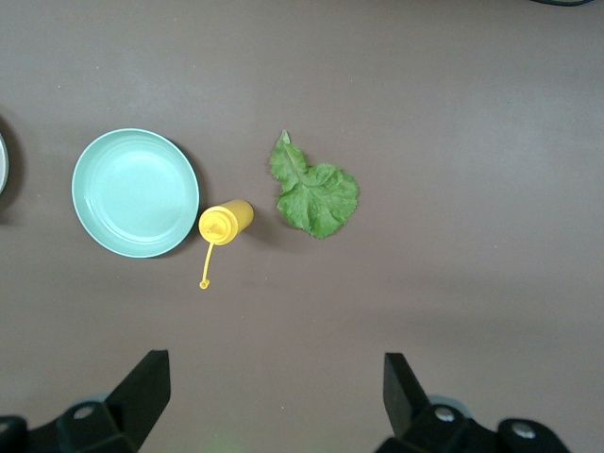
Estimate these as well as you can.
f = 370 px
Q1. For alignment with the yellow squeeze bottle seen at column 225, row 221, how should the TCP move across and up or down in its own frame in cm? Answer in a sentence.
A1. The end effector points straight at the yellow squeeze bottle seen at column 225, row 221 after shifting 8.0 cm to the left and 3.6 cm up.

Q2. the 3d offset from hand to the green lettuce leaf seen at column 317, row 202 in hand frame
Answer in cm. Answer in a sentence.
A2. In the end effector's own frame, reaching the green lettuce leaf seen at column 317, row 202 takes a move of 3.5 cm to the right, 5.2 cm up and 40.7 cm forward.

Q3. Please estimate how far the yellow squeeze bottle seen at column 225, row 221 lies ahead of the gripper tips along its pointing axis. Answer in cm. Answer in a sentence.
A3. Moving straight along its axis, the tool tip reaches the level of the yellow squeeze bottle seen at column 225, row 221 after 27.4 cm.

